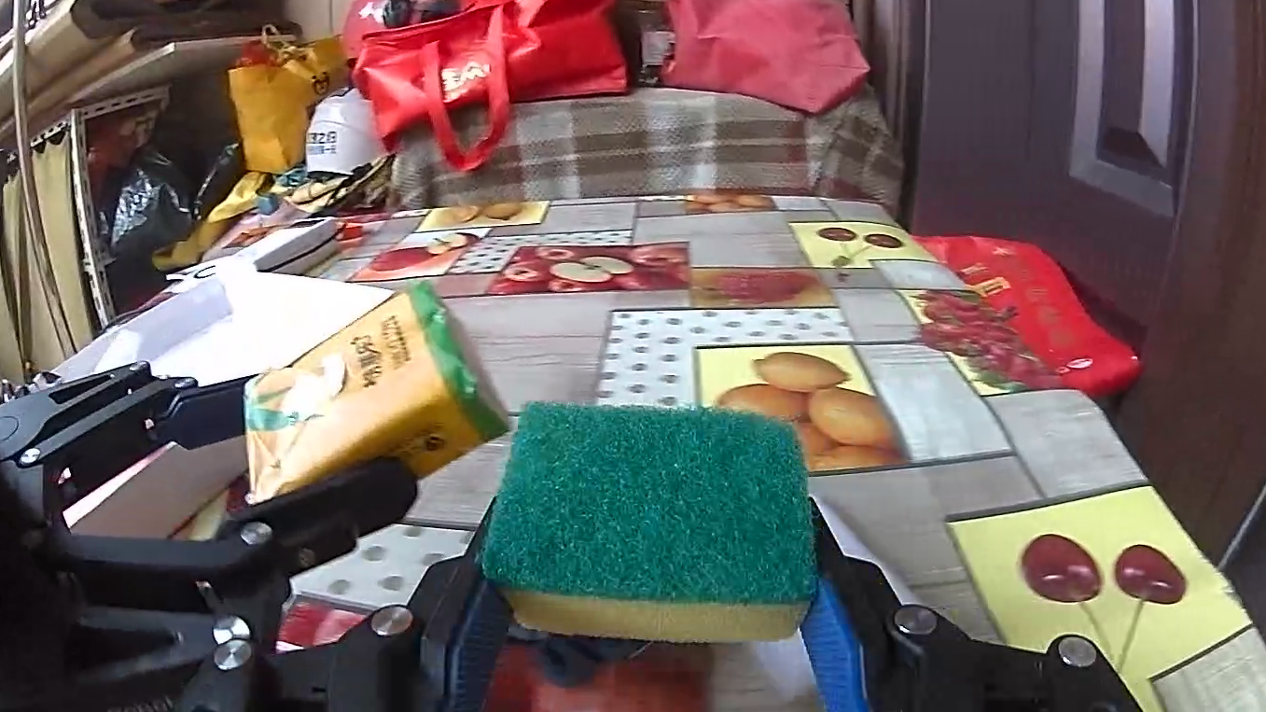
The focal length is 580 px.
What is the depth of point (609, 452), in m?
0.108
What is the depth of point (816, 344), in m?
0.348
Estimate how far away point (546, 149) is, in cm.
75.6
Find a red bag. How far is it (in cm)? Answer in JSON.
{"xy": [760, 25], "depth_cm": 63.8}
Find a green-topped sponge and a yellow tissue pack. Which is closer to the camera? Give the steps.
Green-topped sponge: at (636, 522), depth ≈ 9.8 cm
Yellow tissue pack: at (392, 387), depth ≈ 13.3 cm
Depths: 9.8 < 13.3
Answer: green-topped sponge
